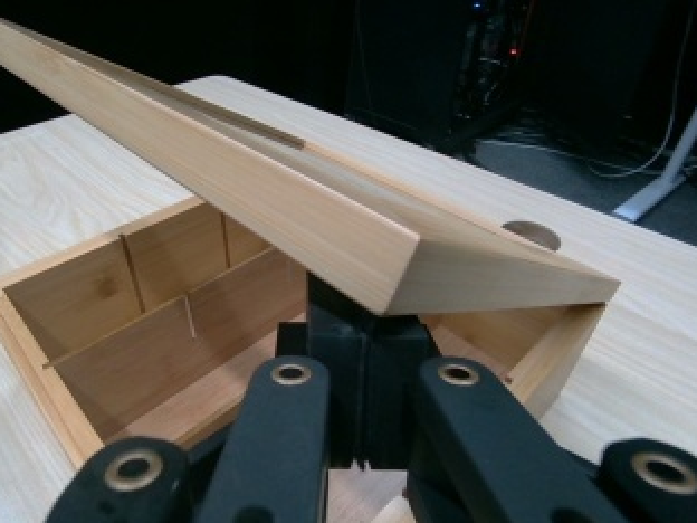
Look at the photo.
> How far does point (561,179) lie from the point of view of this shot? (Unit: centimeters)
approximately 192.1 centimeters
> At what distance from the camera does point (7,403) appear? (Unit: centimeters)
approximately 26.5 centimeters
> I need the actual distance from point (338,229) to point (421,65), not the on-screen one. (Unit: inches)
approximately 72.7 inches
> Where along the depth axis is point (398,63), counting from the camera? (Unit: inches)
approximately 70.7 inches
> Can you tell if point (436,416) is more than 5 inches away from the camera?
no
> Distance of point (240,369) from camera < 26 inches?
yes
